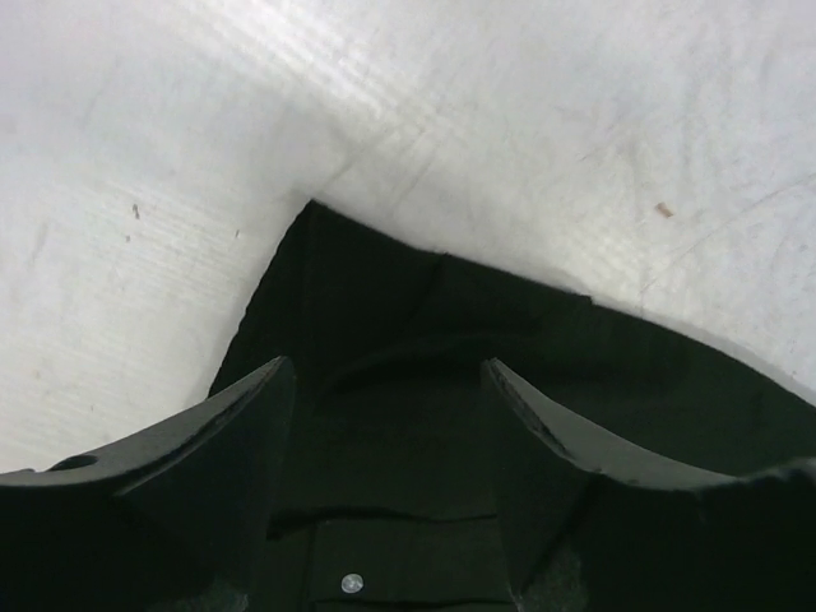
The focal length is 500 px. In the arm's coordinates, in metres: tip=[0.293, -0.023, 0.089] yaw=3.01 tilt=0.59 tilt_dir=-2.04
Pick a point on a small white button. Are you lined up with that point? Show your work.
Small white button: at (352, 583)
Where the gripper would land: (359, 296)
Error right in the image ~ -0.008 m
Error up in the image ~ -0.166 m
Image right, in the arm's axes = (cos(yaw), sin(yaw)) = (cos(3.01), sin(3.01)) = (-0.991, 0.131)
Image up, in the arm's axes = (-sin(yaw), cos(yaw)) = (-0.131, -0.991)
Move = error right * image right + error up * image up = -0.008 * (-0.991, 0.131) + (-0.166) * (-0.131, -0.991) = (0.030, 0.163) m
Goal = tip + move = (0.293, -0.023) + (0.030, 0.163) = (0.323, 0.140) m
Distance to move = sqrt(0.030**2 + 0.163**2) = 0.166 m
Lined up (within 0.02 m)? 0.166 >= 0.02, so no
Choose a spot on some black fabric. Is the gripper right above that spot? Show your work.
Black fabric: at (386, 325)
Where the gripper would land: (359, 296)
Error right in the image ~ 0.012 m
Error up in the image ~ -0.015 m
Image right, in the arm's axes = (cos(yaw), sin(yaw)) = (cos(3.01), sin(3.01)) = (-0.991, 0.131)
Image up, in the arm's axes = (-sin(yaw), cos(yaw)) = (-0.131, -0.991)
Move = error right * image right + error up * image up = 0.012 * (-0.991, 0.131) + (-0.015) * (-0.131, -0.991) = (-0.010, 0.016) m
Goal = tip + move = (0.293, -0.023) + (-0.010, 0.016) = (0.283, -0.007) m
Distance to move = sqrt((-0.010)**2 + 0.016**2) = 0.019 m
Lined up (within 0.02 m)? 0.019 < 0.02, so yes
